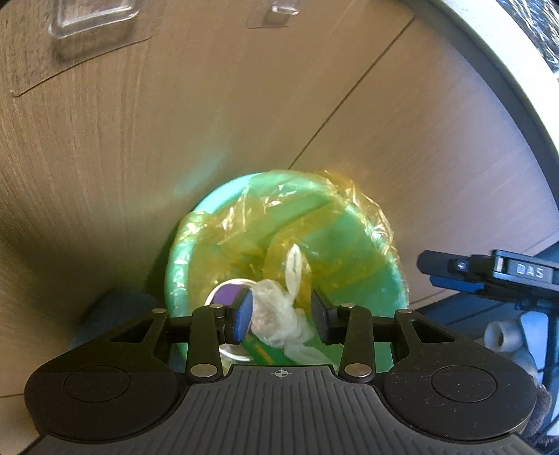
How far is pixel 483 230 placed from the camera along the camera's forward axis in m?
0.287

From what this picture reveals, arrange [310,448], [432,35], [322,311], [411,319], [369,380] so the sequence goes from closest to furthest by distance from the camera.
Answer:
[310,448]
[369,380]
[411,319]
[322,311]
[432,35]

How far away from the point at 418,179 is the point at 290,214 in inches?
6.75

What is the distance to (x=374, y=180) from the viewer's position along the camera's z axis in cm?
32.9

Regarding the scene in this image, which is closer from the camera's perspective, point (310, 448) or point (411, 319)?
point (310, 448)

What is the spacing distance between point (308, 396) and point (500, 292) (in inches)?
6.81

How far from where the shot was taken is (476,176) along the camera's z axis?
0.252 m

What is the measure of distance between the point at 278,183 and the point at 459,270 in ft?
0.661

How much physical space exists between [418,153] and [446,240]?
0.141 metres

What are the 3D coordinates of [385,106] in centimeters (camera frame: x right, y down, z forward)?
(12.0, -14.3, 25.9)

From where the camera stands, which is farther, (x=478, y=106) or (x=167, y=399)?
(x=478, y=106)

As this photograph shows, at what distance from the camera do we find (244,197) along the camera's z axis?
26.6cm

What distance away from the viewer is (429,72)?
0.208 m

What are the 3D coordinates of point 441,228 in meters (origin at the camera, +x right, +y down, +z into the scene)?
(0.227, -0.004, 0.321)

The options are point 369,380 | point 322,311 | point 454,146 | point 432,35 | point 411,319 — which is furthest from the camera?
point 454,146

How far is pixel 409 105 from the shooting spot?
0.801ft

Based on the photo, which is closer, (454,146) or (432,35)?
(432,35)

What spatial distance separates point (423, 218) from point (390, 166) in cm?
9.0

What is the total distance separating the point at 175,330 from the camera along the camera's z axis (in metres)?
0.085

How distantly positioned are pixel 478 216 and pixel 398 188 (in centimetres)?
12.4

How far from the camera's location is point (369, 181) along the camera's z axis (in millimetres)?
334

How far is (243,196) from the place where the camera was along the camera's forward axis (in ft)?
0.869

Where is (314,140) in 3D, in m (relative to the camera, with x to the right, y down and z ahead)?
(0.043, -0.119, 0.326)
